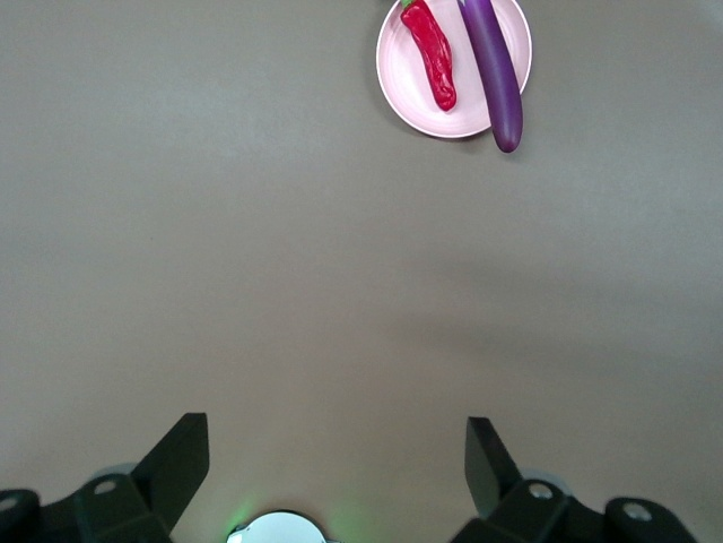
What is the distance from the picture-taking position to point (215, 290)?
2.129ft

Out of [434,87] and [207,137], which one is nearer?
[434,87]

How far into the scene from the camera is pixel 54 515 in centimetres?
10.2

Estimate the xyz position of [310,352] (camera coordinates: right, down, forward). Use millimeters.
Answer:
(-83, 115, 664)

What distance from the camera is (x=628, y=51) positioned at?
578 millimetres

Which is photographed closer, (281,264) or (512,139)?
(512,139)

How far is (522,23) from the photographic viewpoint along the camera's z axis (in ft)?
1.806

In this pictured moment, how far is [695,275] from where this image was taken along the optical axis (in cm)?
63.0

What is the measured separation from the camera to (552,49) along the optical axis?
57.9 cm

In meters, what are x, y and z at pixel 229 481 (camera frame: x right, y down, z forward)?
(-0.221, 0.334, 0.710)

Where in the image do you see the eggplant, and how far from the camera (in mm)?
[495,69], 521 mm

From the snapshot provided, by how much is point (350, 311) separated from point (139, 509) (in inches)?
22.04

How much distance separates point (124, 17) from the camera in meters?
0.580

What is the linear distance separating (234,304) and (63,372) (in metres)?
0.297

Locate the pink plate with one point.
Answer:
(424,113)

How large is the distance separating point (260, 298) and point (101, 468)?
40.0 centimetres

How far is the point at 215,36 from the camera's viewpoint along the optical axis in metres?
0.583

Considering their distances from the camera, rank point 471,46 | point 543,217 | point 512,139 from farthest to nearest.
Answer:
point 543,217 > point 471,46 > point 512,139

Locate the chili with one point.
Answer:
[429, 57]

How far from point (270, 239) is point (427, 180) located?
0.784 feet
